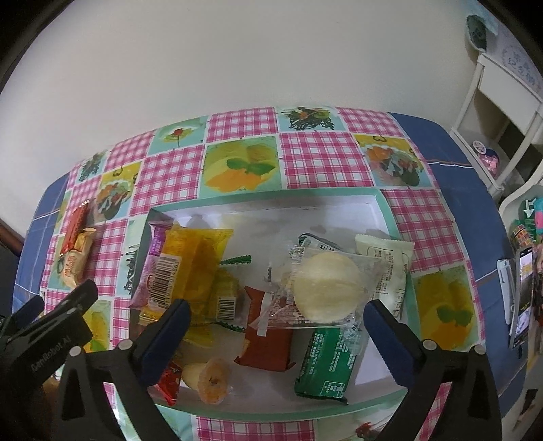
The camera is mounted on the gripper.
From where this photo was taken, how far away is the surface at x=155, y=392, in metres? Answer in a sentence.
The surface at x=155, y=392 sits 0.149 metres from the camera.
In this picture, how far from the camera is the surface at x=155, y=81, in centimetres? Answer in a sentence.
The z-distance from the camera to the surface at x=155, y=81 is 25.4 centimetres.
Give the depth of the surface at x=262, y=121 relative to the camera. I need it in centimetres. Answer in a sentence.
The surface at x=262, y=121 sits 32.1 centimetres from the camera.
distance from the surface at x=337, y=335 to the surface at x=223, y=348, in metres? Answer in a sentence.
The surface at x=337, y=335 and the surface at x=223, y=348 sit about 0.111 metres from each other.
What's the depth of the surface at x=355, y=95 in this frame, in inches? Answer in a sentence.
The surface at x=355, y=95 lies at roughly 12.7 inches from the camera.
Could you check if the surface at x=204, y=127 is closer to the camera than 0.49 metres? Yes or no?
Yes
